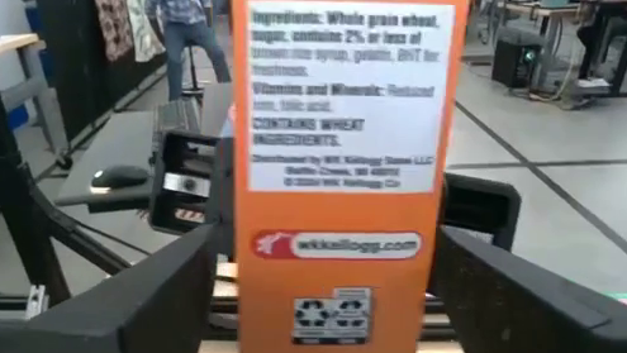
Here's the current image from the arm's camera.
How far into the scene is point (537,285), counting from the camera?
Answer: Maybe 0.074 metres.
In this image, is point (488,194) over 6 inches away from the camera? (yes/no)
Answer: yes
